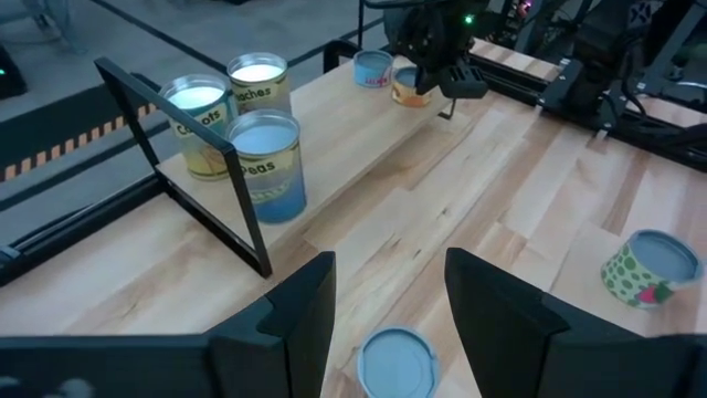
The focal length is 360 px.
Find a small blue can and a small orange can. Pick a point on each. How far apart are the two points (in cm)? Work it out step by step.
Small blue can: pixel (371, 61), depth ≈ 58.0 cm
Small orange can: pixel (405, 97), depth ≈ 53.9 cm
Offset across the image ≈ 8.7 cm
Depth offset = 58.0 − 53.9 = 4.1 cm
Total distance = √(offset across the image² + depth offset²) = √(8.7² + 4.1²) = 9.6 cm
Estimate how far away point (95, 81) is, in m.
2.301
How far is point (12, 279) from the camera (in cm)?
37.9
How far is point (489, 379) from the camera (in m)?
0.078
